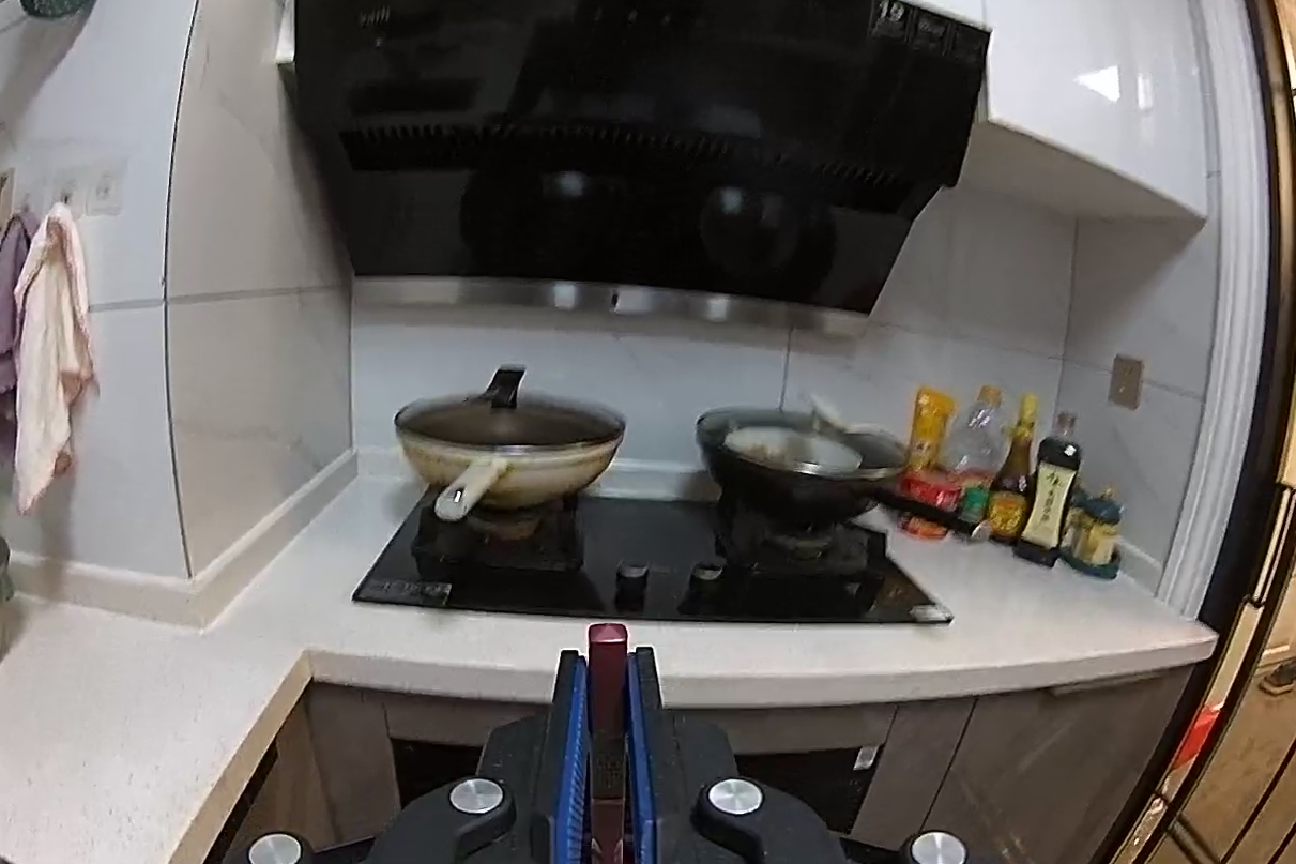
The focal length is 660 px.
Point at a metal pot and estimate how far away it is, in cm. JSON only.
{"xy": [499, 451], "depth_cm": 78.5}
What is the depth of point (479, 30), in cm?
63.6
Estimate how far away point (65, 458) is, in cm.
55.4
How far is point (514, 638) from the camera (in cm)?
69.9
